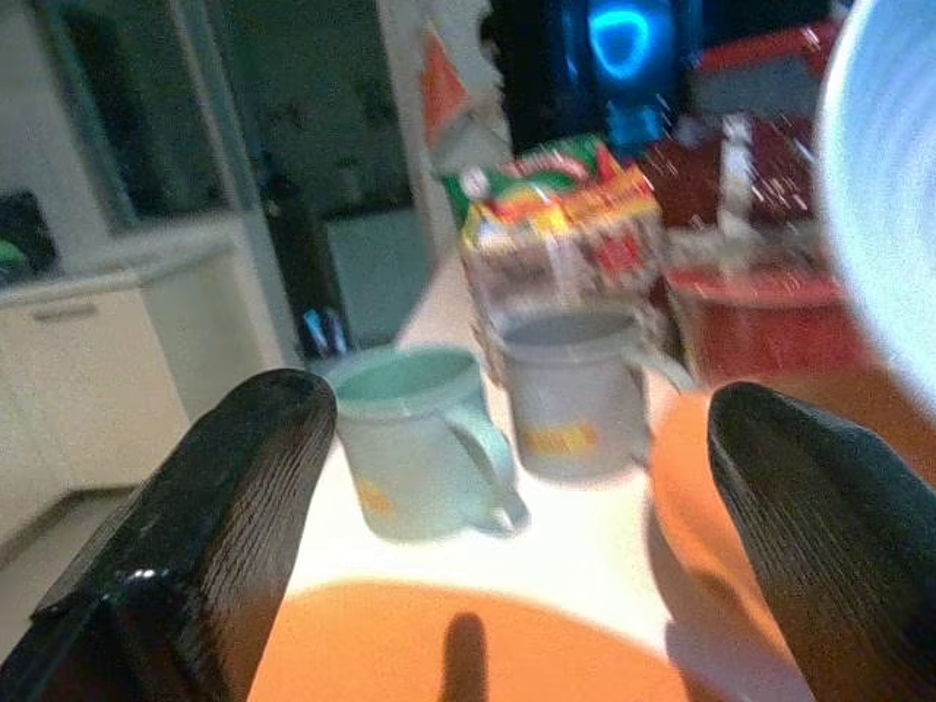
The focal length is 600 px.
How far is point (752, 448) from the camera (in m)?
0.086
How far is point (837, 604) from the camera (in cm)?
6.7
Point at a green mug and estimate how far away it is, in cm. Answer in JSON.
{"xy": [430, 461], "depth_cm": 28.2}
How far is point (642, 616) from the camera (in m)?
0.232
